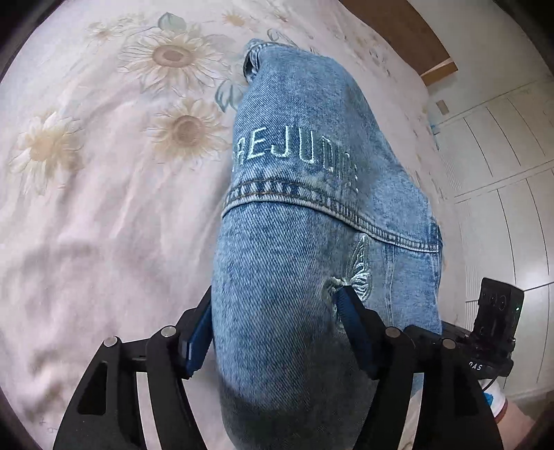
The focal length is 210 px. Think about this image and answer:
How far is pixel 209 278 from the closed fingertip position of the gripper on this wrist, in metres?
0.047

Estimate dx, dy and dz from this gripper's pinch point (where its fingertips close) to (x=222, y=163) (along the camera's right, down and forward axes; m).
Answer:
(-0.043, -0.087, 0.024)

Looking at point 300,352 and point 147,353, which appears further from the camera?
point 300,352

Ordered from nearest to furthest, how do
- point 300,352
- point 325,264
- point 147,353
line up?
point 147,353 → point 300,352 → point 325,264

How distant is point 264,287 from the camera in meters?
0.087

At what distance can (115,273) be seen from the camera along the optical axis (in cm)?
10.2

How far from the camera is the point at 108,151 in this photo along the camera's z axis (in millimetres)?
110

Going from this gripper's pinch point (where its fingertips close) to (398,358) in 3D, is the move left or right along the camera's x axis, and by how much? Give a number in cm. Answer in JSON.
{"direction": "right", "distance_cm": 4.0}

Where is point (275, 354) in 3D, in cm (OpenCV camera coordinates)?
(-0.1, 5.1, 7.9)

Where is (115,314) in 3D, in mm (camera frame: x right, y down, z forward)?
(-102, 52, 97)

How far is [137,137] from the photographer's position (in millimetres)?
124

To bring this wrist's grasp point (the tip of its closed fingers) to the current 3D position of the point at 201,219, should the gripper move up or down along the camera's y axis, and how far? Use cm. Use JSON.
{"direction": "up", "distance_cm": 4.3}

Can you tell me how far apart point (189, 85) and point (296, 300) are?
198 mm

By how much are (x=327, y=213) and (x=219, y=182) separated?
0.085 metres

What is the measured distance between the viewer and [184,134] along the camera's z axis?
0.475 ft

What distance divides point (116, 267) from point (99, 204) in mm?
41

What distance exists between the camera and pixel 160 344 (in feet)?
0.207

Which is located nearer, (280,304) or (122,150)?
(280,304)

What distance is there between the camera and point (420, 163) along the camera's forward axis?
41.8 cm

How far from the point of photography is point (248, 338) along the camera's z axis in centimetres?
8.1

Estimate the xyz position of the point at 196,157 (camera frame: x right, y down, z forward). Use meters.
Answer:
(-0.062, -0.056, 0.146)

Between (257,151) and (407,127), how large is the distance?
1.734ft

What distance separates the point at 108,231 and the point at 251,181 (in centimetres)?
9.4

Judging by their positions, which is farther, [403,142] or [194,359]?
[403,142]

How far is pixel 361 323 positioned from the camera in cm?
7.9

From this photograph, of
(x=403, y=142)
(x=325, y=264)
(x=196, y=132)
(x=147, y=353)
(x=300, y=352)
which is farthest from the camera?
(x=403, y=142)

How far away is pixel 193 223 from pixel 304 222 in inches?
3.09
